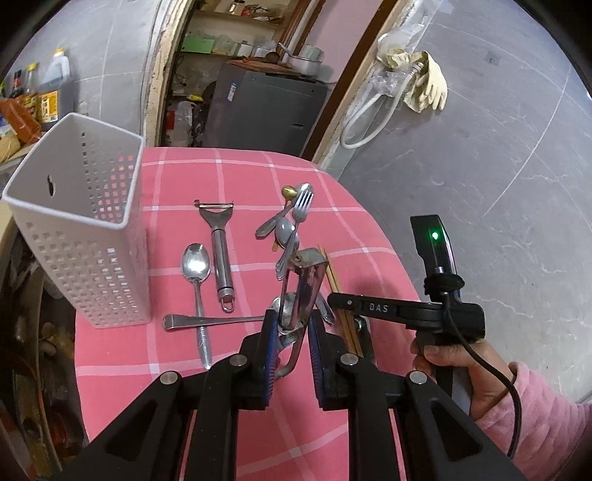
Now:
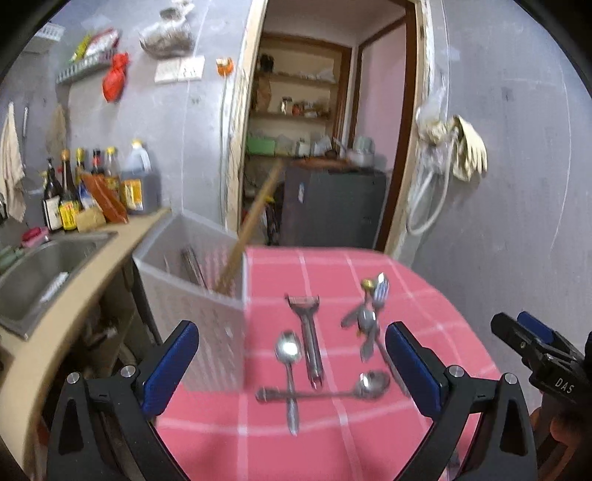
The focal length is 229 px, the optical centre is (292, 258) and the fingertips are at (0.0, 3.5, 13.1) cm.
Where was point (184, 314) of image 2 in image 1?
[59, 246]
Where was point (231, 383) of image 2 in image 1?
[134, 312]
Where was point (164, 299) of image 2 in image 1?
[39, 235]
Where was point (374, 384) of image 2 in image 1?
[289, 309]
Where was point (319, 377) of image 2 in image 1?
[229, 298]
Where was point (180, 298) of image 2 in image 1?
[54, 230]
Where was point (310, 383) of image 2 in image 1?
[221, 305]
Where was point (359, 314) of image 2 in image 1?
[277, 224]
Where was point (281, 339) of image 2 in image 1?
[188, 254]
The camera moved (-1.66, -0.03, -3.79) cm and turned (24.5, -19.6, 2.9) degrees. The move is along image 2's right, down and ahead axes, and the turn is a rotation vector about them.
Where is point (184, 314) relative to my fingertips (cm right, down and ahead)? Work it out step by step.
In image 1: (59, 246)
Lens distortion: too large to triangulate
Depth by eye ≈ 14.6 cm
Right of the camera ≈ -7.7 cm
Down from the camera ≈ 4.0 cm
Offset = (right, down, depth) - fingertips = (-7.7, 4.0, 14.6) - (0.0, 3.5, 13.1) = (-7.7, 0.5, 1.5) cm
If I closed now, would that point be between the fingertips? no
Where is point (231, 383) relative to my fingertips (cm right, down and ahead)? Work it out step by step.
In image 1: (134, 312)
Lens distortion: too large to triangulate
Depth by eye ≈ 20.2 cm
Right of the camera ≈ -6.2 cm
Down from the camera ≈ 12.8 cm
Offset = (right, down, depth) - fingertips = (-6.2, 12.8, 20.2) - (0.0, 3.5, 13.1) = (-6.2, 9.3, 7.1) cm
If I closed now, would that point be between the fingertips? no
